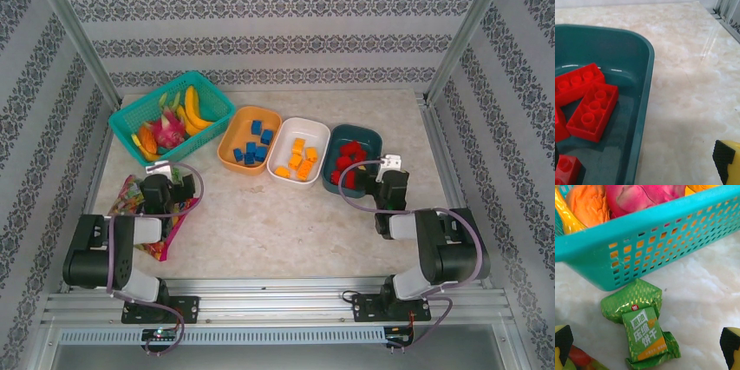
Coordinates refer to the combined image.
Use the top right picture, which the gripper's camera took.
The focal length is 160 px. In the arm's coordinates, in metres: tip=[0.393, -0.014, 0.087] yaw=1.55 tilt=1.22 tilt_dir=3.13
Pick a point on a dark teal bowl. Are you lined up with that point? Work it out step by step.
Dark teal bowl: pixel (646, 83)
Going straight down, the gripper lands at: (637, 157)
Offset right in the picture ~ 0.008 m
Offset up in the picture ~ 0.061 m
Picture right, in the arm's axes = (cos(yaw), sin(yaw)) = (cos(1.55), sin(1.55)) = (0.021, 1.000)
Picture up, in the arm's axes = (-sin(yaw), cos(yaw)) = (-1.000, 0.021)
Move = offset right * picture right + offset up * picture up = 0.008 * (0.021, 1.000) + 0.061 * (-1.000, 0.021) = (-0.061, 0.009) m
Goal = tip + move = (0.393, -0.014) + (-0.061, 0.009) = (0.332, -0.005) m
Length of the move = sqrt((-0.061)**2 + 0.009**2) = 0.062 m
Lined up (within 0.02 m)? 0.062 >= 0.02, so no
